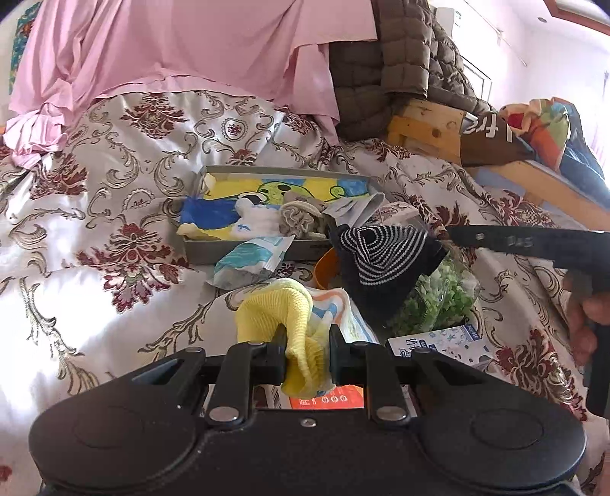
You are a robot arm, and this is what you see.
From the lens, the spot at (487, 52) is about 123.1 cm away.
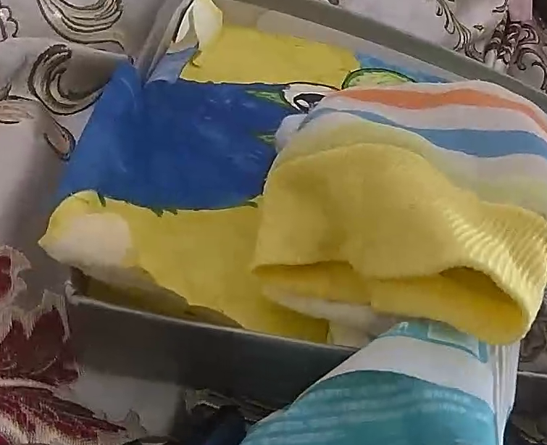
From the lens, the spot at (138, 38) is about 28.0 cm away.
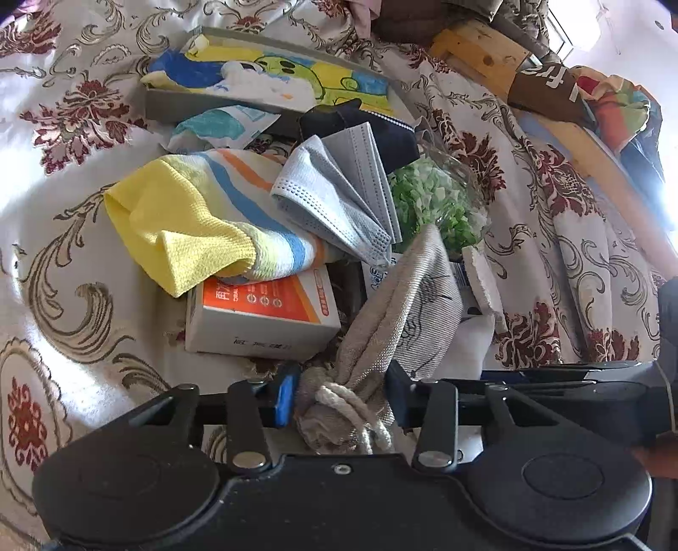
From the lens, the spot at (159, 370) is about 14.7 cm away.
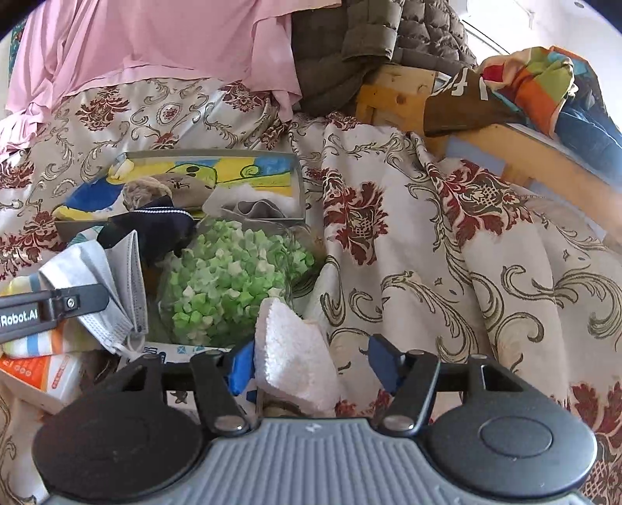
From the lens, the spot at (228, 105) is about 57.5 cm away.
